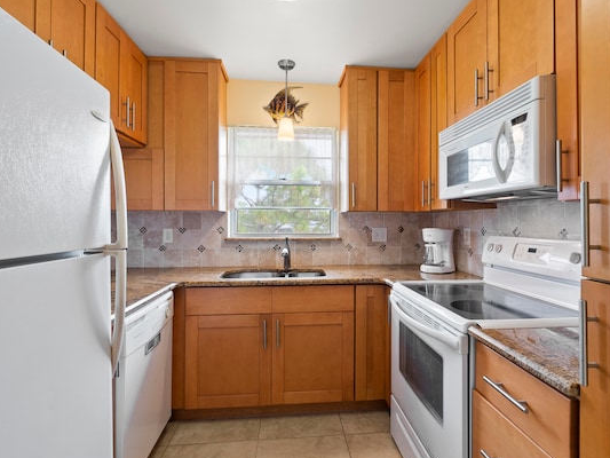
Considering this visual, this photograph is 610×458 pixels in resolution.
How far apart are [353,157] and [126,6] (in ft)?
5.17

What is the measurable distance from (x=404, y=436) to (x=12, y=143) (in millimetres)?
1910

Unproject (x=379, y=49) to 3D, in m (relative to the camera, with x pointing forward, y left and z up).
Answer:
(2.13, -0.50, 1.19)

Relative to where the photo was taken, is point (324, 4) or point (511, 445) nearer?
point (511, 445)

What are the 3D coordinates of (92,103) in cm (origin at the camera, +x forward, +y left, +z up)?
(84, 52, 31)

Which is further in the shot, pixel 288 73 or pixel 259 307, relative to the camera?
pixel 288 73

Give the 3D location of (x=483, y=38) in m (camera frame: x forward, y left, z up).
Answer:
(1.52, -0.86, 0.92)

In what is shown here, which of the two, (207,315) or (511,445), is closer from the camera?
(511,445)

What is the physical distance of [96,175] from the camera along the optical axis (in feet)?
2.77

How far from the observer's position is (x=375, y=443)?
6.12 ft

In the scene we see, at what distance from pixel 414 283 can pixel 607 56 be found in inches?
54.3

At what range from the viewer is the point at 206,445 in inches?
74.4

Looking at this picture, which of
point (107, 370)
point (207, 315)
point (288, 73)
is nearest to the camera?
point (107, 370)

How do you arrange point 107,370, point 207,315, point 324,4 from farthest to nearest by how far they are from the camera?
1. point 207,315
2. point 324,4
3. point 107,370

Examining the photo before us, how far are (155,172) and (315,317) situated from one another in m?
1.48

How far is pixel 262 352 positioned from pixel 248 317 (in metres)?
0.23

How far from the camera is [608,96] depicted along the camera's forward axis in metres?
0.60

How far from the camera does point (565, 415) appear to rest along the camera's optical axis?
731mm

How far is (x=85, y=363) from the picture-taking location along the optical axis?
0.79 metres

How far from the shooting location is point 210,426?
81.4 inches

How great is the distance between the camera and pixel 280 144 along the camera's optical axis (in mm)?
2724

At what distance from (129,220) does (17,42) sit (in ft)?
7.17

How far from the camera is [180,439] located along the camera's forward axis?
1.95m
